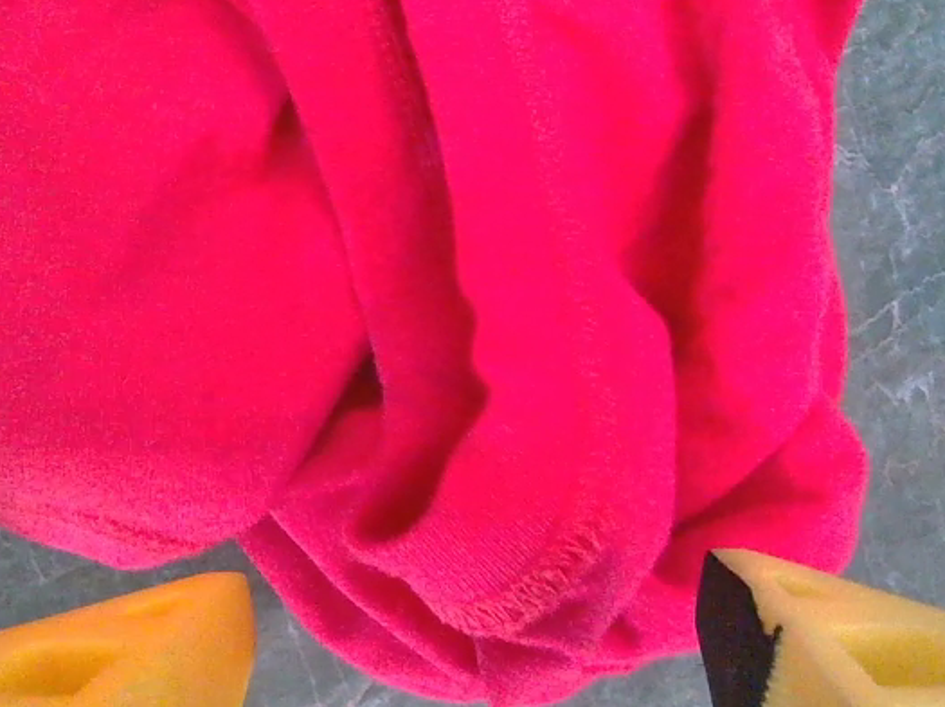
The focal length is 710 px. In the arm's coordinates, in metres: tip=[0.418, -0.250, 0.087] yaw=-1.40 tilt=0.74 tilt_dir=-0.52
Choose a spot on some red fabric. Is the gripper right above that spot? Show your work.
Red fabric: at (371, 236)
Where the gripper would land: (315, 516)
Offset right in the image: about -0.005 m (as if seen from straight overhead; perspective puts the point's pixel right of the landing spot)
Offset up in the image: about 0.053 m
Image right, in the arm's axes = (cos(yaw), sin(yaw)) = (cos(-1.40), sin(-1.40)) = (0.170, -0.985)
Image up, in the arm's axes = (-sin(yaw), cos(yaw)) = (0.985, 0.170)
Move = offset right * image right + offset up * image up = -0.005 * (0.170, -0.985) + 0.053 * (0.985, 0.170) = (0.051, 0.014) m
Goal = tip + move = (0.418, -0.250) + (0.051, 0.014) = (0.469, -0.236) m
Length of the move = sqrt(0.051^2 + 0.014^2) = 0.053 m
Lined up (within 0.02 m)? 0.053 >= 0.02, so no
